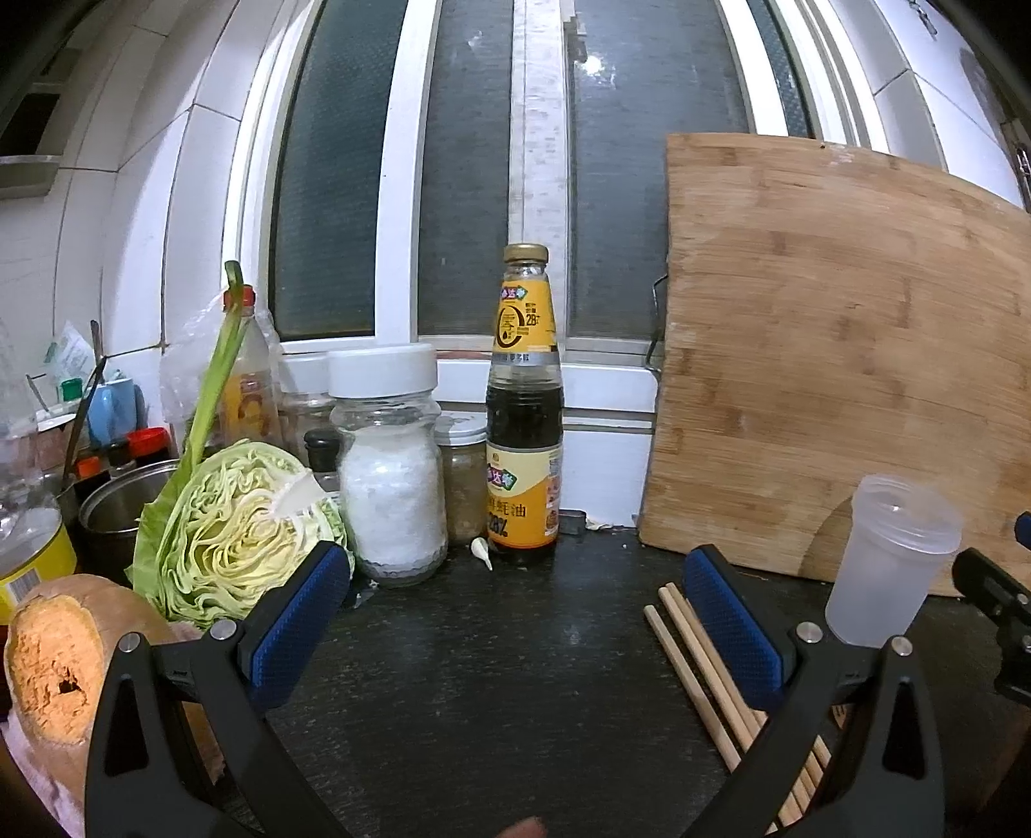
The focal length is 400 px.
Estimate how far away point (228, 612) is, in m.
0.176
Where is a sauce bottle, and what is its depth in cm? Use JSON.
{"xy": [524, 385], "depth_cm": 27.3}
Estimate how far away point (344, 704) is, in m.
0.162
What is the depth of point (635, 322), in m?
0.352
